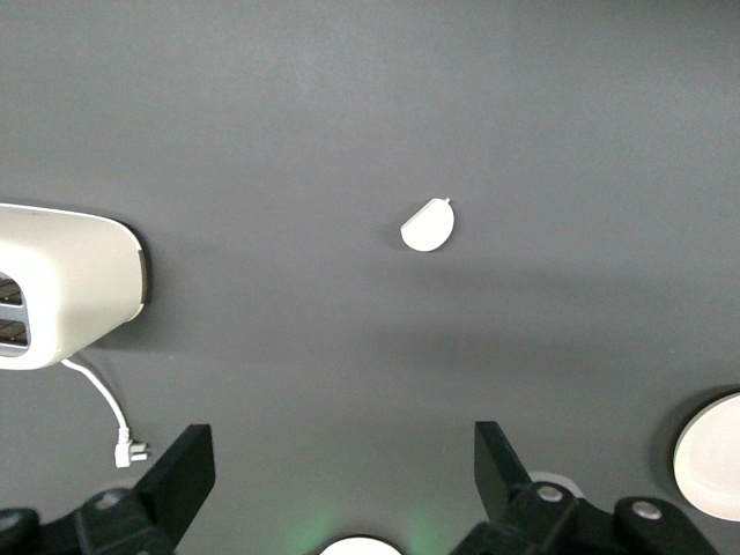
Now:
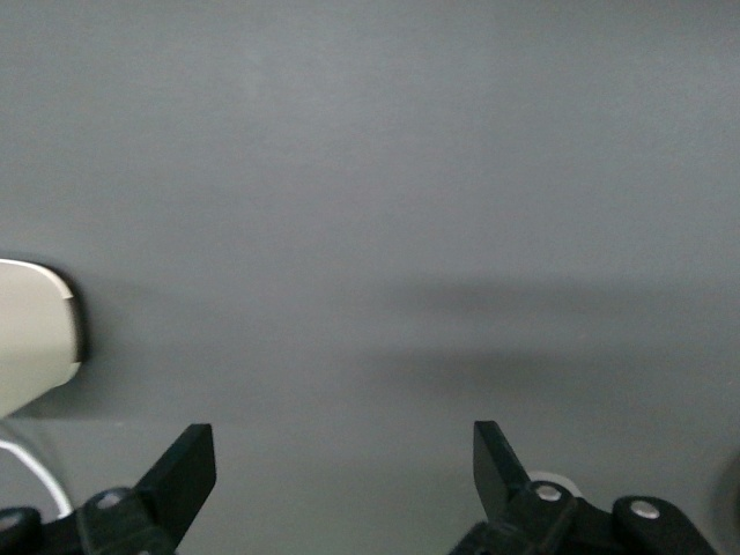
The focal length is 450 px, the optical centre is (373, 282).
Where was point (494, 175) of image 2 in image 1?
[498, 170]
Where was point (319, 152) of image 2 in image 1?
[357, 141]
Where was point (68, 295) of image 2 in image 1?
[139, 248]
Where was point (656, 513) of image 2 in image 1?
on the gripper
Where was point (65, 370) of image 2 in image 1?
[134, 309]
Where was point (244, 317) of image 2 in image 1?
[284, 274]
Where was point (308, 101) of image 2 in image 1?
[350, 98]
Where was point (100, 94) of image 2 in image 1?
[176, 80]
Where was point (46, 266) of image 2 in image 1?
[121, 222]
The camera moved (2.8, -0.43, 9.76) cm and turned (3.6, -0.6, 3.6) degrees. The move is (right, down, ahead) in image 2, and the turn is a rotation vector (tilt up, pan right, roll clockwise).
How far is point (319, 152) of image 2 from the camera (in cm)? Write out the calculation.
In image 1: (357, 141)
Lens distortion: small
Without the rotation = (357, 141) rotated by (-3.6, 0.6, -3.6) degrees = (354, 173)
Parallax in x = 354 − 319 = 35 px
Pixels from centre = 354 − 373 = -19 px
Depth = (focal length × move right − pixels from centre × move ahead) ÷ parallax = (450 × 2.8 − (-19) × 9.76) ÷ 35 = (1260 − (-185.44)) ÷ 35 = 1445.44 ÷ 35 = 41.3 cm
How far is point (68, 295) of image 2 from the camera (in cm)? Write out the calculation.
In image 1: (139, 248)
Lens distortion: small
Without the rotation = (139, 248) rotated by (-3.6, 0.6, -3.6) degrees = (145, 291)
Parallax in x = 145 − 68 = 77 px
Pixels from centre = 145 − 373 = -228 px
Depth = (focal length × move right − pixels from centre × move ahead) ÷ parallax = (450 × 2.8 − (-228) × 9.76) ÷ 77 = (1260 − (-2225.28)) ÷ 77 = 3485.28 ÷ 77 = 45.3 cm
